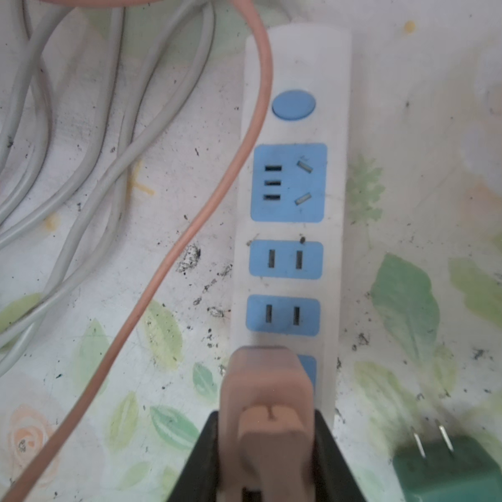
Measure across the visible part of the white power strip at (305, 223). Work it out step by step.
Real size: about 4.9 cm
Opposite edges: (237, 220), (343, 225)
Size in the image = sqrt((343 - 237)^2 + (225 - 220)^2) = 106 px
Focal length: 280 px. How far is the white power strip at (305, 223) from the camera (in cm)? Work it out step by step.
Depth = focal length * real size / size in the image = 280 * 4.9 / 106 = 12.9 cm
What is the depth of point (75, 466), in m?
0.181
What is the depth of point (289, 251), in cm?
12.9
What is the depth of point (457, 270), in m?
0.142
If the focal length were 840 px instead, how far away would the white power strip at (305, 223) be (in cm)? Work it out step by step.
Depth = focal length * real size / size in the image = 840 * 4.9 / 106 = 38.8 cm
